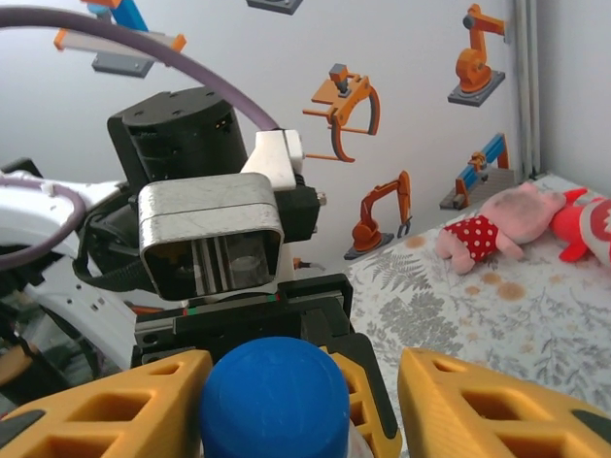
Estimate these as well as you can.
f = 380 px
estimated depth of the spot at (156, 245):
11.4 cm.
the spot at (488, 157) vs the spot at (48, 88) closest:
The spot at (48, 88).
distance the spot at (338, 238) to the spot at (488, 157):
37.4 cm.
